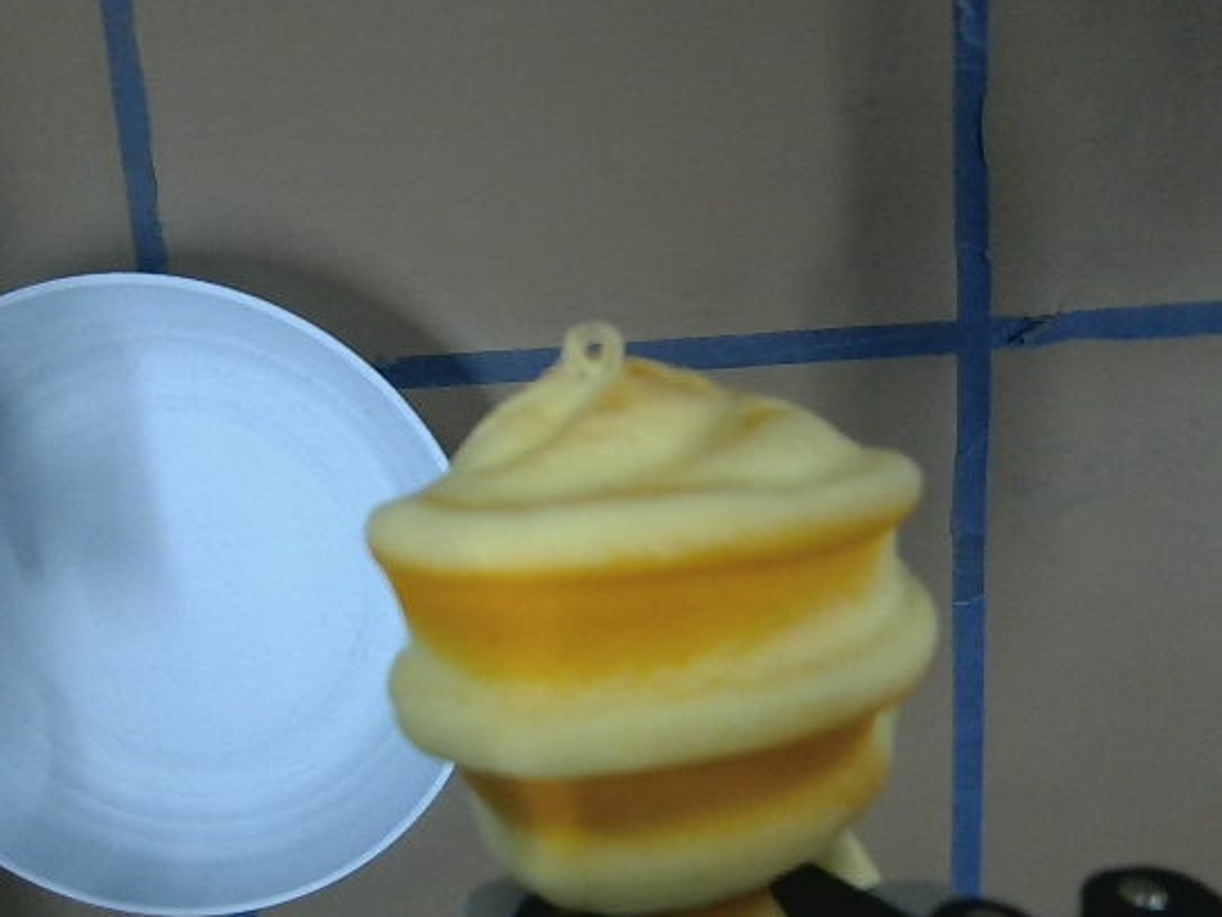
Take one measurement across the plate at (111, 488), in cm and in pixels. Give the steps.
Physical size: about 20.0 cm
Edge pixels: (137, 274), (146, 910)
Apparent size = sqrt((146 - 137)^2 + (910 - 274)^2) = 636 px
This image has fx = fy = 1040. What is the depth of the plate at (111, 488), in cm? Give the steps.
Distance = focal length * physical size / apparent size = 1040 * 20.0 / 636 = 32.7 cm
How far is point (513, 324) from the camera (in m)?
0.318
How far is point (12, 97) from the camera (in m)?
0.305
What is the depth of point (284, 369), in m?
0.314
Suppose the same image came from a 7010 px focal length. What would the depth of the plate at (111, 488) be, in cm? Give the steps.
Distance = focal length * physical size / apparent size = 7010 * 20.0 / 636 = 220.4 cm
